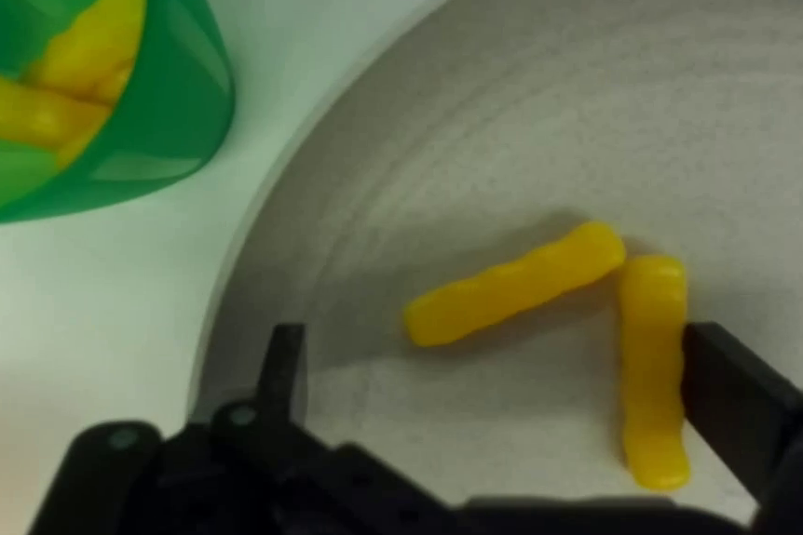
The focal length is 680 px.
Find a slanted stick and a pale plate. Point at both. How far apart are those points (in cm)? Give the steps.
Slanted stick: at (515, 286), depth ≈ 16.2 cm
Pale plate: at (781, 156), depth ≈ 16.0 cm
Difference in the image plane ≈ 6.9 cm
Depth difference = 16.2 - 16.0 = 0.2 cm
Distance = √(difference in the image plane² + depth difference²) = √(6.9² + 0.2²) = 6.9 cm
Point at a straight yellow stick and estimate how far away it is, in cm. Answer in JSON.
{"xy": [655, 370], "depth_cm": 15.9}
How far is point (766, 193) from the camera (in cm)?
16.1
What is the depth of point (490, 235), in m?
0.171
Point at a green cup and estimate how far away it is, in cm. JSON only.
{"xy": [175, 99], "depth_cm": 12.8}
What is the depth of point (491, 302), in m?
0.164
